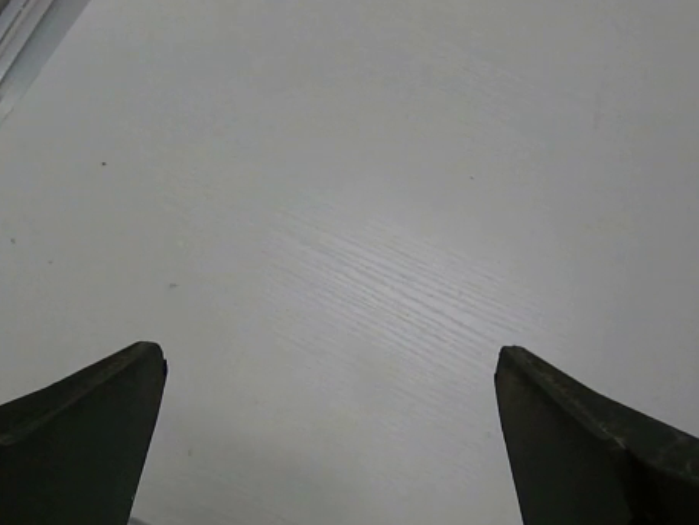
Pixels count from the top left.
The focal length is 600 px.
Question: Not the pixel distance, the real one: how far is pixel (695, 153) from pixel (294, 190)? No need to be exact.
Answer: 30 cm

Question: How far away from the viewer does pixel (367, 479) sit? No need to be exact.
Answer: 36 cm

Question: does the camera sit more than 91 cm from pixel (548, 259)
Answer yes or no.
Answer: no

Question: Identify whichever of pixel (482, 423) and pixel (373, 20) lies farther from the camera.
Answer: pixel (373, 20)

